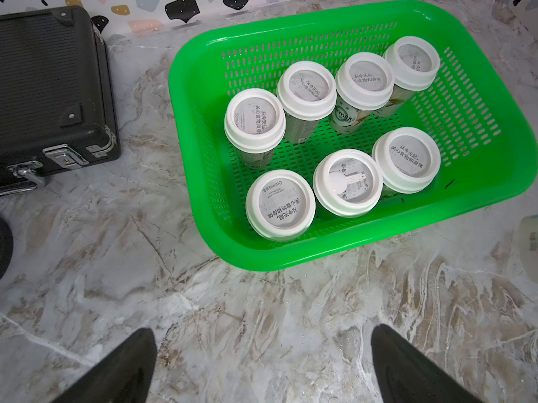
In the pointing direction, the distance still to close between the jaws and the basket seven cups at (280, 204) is 6 in.
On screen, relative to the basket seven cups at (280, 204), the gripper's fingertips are lower.
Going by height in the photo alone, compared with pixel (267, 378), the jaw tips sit higher.
